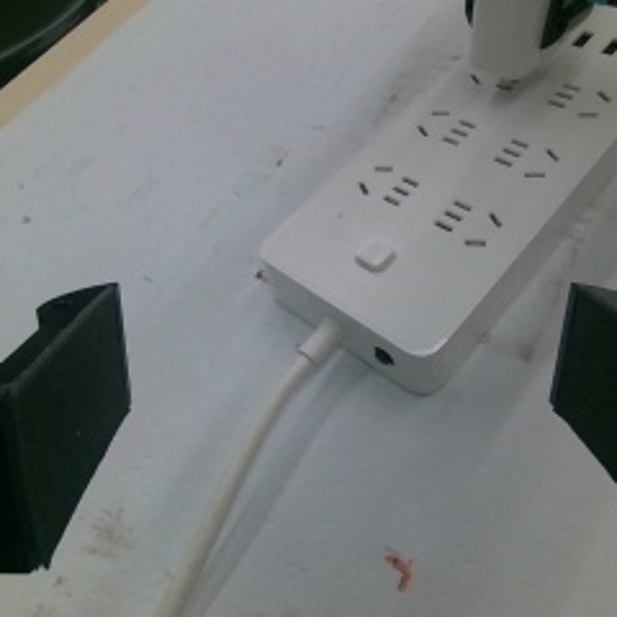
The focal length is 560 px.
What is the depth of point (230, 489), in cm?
20.2
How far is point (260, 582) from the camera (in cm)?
18.9
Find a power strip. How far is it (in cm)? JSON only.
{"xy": [404, 255], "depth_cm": 21.5}
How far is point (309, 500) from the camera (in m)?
0.201
